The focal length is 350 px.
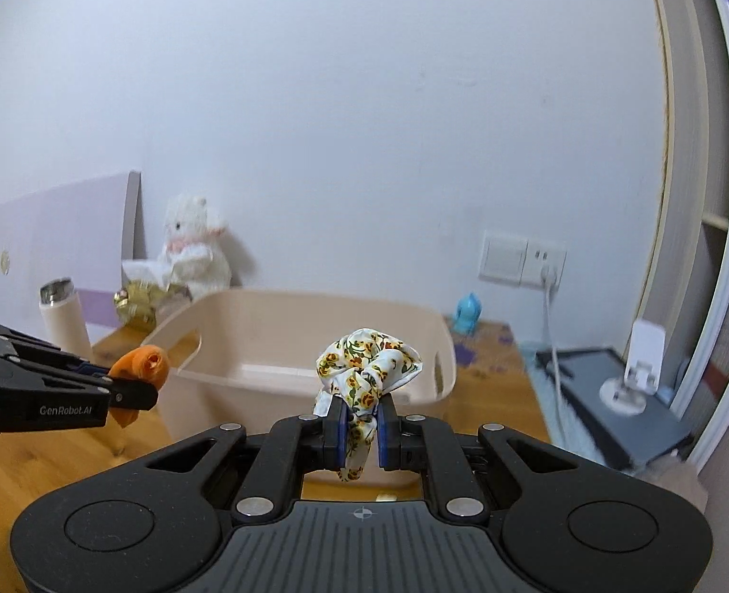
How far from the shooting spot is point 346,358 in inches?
5.76

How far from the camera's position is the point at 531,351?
675 mm

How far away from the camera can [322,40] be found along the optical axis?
564 mm

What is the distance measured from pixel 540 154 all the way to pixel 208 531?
71.0cm

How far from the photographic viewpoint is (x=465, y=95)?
0.564m

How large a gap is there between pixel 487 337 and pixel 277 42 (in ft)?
2.347

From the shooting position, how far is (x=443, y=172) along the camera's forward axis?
62.4 cm

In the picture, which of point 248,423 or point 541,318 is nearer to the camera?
point 248,423

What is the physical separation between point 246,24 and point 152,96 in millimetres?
284

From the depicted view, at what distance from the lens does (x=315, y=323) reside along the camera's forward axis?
18.00 inches

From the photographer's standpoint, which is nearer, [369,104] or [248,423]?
[248,423]

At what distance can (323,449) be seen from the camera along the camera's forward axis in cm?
9.1

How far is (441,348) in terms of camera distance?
0.374m

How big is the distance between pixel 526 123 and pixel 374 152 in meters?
0.296

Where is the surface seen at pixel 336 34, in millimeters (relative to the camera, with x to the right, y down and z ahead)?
(-53, -512, 556)

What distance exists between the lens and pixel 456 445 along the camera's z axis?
80 mm

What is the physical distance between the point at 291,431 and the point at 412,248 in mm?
619

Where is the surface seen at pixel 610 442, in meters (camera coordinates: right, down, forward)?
(0.379, 0.214, 0.416)

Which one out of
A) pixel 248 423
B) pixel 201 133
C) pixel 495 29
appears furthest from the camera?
pixel 201 133

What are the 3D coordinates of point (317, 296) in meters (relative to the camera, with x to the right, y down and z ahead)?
(-0.060, -0.001, 0.447)

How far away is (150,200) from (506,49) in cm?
84.4

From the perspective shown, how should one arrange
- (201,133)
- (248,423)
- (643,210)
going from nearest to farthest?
1. (248,423)
2. (643,210)
3. (201,133)
